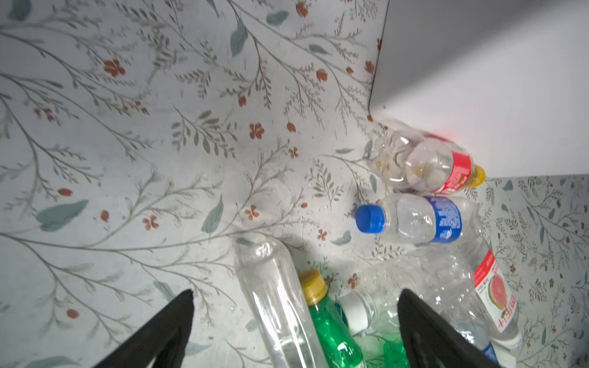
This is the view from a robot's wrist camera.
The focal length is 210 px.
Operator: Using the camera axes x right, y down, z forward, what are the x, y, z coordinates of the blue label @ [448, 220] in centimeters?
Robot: 17.2, 3.7, 23.0
